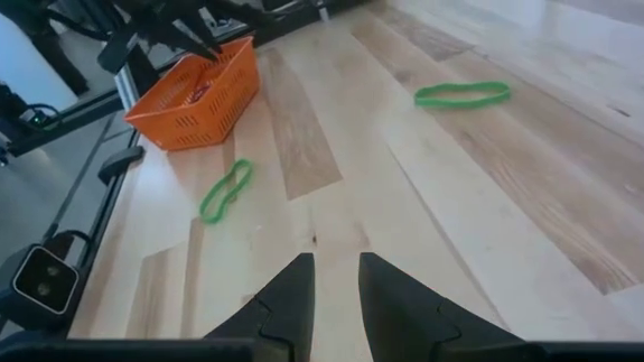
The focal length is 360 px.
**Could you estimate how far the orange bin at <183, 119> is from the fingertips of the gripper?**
12.2 inches

